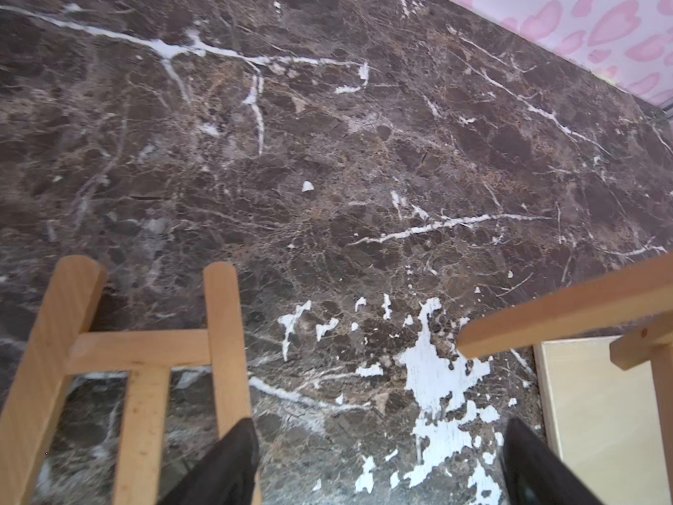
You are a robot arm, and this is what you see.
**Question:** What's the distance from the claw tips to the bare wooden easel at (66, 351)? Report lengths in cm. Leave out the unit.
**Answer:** 17

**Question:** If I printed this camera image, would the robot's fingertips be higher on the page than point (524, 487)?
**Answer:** yes

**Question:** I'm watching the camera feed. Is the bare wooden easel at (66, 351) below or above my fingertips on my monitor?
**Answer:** above

